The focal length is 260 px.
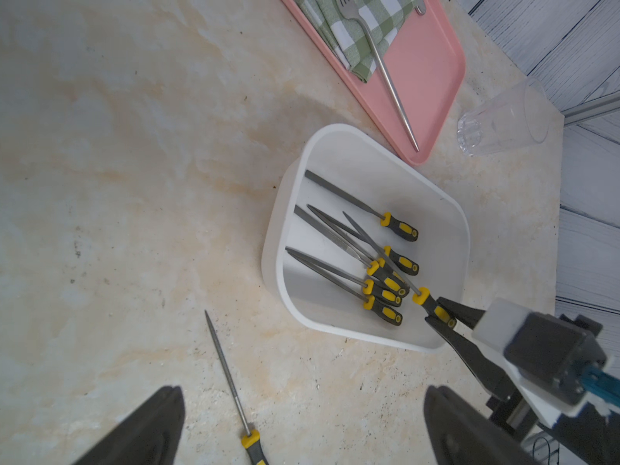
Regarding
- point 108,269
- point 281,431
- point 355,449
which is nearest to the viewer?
point 108,269

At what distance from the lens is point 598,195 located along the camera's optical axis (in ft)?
2.128

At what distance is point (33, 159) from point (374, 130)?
323mm

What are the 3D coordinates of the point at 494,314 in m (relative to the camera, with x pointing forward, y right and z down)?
(0.166, 0.113, 0.048)

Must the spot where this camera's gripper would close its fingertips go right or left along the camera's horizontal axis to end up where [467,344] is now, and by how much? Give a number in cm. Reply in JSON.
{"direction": "right", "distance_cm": 13.7}

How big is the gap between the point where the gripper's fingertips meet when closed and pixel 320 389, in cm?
21.3

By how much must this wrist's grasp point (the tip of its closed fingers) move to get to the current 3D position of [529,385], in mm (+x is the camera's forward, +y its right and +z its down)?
(52, 124, 23)

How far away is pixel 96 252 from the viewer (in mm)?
179

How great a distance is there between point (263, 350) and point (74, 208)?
0.613 ft

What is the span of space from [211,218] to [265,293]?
0.273ft

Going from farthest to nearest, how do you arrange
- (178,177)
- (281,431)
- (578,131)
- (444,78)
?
(578,131), (444,78), (281,431), (178,177)

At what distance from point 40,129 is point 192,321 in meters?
0.165

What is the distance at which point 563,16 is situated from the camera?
19.48 inches

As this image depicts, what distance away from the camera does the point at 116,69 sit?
192 mm

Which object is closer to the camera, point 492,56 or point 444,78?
point 444,78

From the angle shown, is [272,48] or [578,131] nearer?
[272,48]

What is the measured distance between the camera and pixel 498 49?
515 millimetres

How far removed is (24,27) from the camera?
0.166 m

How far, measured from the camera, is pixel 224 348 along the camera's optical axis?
0.737 feet

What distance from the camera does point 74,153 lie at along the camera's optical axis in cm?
17.6

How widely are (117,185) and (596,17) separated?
77.7 cm

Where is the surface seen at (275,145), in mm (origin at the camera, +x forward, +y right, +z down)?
(260, -35, -80)

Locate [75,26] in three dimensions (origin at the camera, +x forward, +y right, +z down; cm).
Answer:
(18.1, -16.7, -13.6)

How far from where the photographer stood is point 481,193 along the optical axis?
473mm

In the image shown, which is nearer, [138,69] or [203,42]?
[138,69]

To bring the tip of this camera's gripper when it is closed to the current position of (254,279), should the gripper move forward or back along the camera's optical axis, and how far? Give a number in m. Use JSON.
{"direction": "forward", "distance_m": 0.150}

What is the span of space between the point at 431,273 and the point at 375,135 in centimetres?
17.9
